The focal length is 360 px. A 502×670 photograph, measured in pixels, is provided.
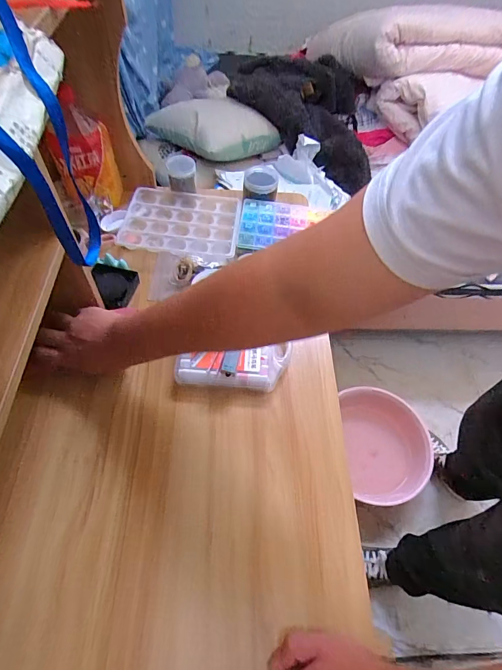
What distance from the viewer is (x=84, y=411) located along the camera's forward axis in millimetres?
484

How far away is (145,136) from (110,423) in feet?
3.40

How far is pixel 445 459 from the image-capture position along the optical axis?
113.5 cm

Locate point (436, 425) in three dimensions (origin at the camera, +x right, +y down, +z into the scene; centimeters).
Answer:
(65.3, 31.8, 128.0)

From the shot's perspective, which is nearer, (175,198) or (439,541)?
(175,198)

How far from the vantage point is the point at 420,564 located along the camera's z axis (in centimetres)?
84.7

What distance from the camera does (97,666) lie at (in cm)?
39.5

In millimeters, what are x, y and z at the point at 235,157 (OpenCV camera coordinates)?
(-50, -566, 1161)

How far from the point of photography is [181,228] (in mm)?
665

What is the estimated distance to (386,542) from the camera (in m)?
1.10

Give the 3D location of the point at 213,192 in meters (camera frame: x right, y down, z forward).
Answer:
(-0.079, -0.300, 0.765)

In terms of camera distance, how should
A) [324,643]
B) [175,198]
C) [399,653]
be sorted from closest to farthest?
[324,643] → [175,198] → [399,653]

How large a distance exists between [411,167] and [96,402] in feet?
1.48

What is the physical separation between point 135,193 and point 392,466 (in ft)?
3.59

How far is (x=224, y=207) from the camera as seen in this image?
70.8 cm

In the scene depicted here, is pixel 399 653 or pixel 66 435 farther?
pixel 399 653

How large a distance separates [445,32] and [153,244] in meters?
1.25

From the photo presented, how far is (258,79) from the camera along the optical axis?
44.02 inches

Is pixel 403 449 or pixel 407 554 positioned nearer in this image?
pixel 407 554

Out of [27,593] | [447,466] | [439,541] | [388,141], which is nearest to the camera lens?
[27,593]

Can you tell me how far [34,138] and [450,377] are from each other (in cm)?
156.6

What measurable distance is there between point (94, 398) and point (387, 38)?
1315 mm

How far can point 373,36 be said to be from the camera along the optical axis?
3.752 ft
